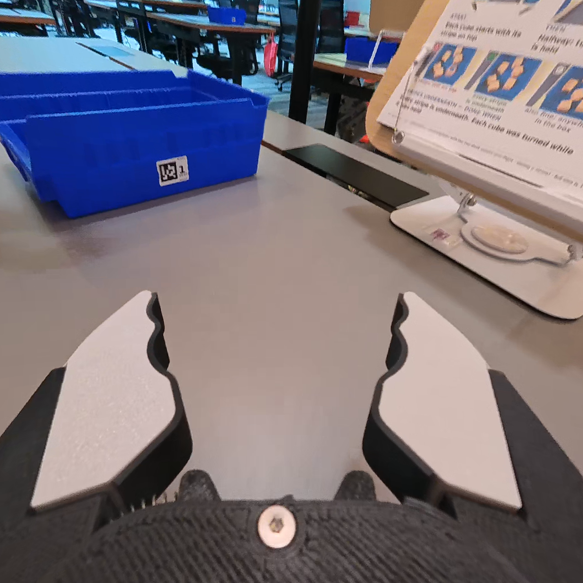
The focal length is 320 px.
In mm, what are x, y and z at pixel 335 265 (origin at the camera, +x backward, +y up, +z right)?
(-334, 25, 45)

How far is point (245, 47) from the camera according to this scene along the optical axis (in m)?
3.165

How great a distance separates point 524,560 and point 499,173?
0.938 feet

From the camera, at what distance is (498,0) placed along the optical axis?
11.62 inches

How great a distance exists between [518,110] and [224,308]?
292 mm

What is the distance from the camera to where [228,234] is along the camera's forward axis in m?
0.358

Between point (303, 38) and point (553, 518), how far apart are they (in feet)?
3.126

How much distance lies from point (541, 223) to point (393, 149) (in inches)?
6.20

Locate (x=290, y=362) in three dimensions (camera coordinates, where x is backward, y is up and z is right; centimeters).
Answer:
(-23.3, -5.4, -0.2)

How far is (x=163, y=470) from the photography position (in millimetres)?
67

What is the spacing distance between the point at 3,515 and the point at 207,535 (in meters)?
0.037

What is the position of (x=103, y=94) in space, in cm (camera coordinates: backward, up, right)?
(-46.0, 28.4, -27.5)

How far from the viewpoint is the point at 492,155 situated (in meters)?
0.284

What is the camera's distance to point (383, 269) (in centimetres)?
34.0

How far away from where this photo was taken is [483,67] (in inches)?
11.72

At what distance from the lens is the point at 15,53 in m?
0.978

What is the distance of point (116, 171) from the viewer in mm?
346
